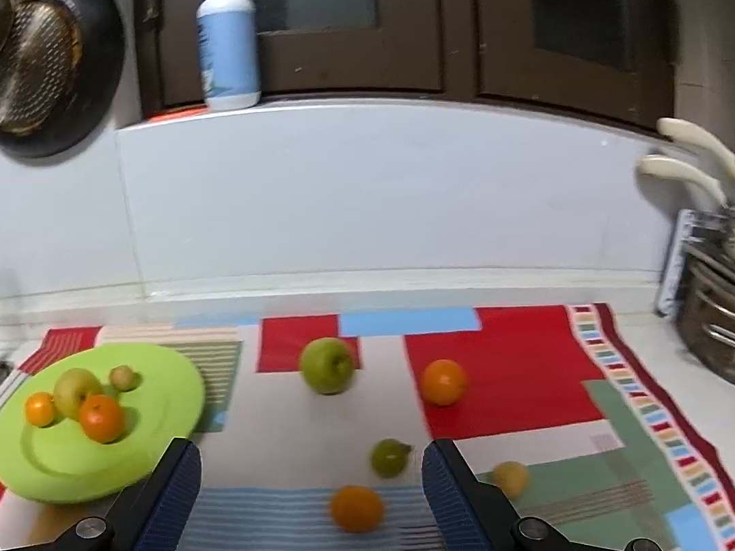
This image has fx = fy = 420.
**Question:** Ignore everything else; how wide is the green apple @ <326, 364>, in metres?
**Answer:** 0.050 metres

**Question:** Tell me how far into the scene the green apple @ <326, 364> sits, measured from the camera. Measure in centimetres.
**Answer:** 36.4 centimetres

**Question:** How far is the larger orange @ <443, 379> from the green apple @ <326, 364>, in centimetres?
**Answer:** 10.2 centimetres

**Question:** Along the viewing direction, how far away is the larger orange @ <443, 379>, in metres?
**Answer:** 0.344 metres

